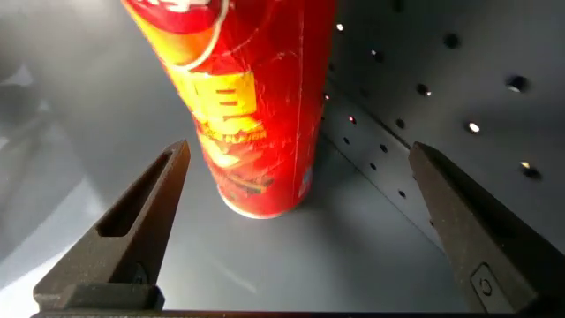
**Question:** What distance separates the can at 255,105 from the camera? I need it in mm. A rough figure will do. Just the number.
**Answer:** 90

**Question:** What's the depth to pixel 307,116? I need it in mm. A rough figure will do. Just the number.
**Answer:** 107

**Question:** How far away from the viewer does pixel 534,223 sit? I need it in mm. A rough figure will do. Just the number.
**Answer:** 117

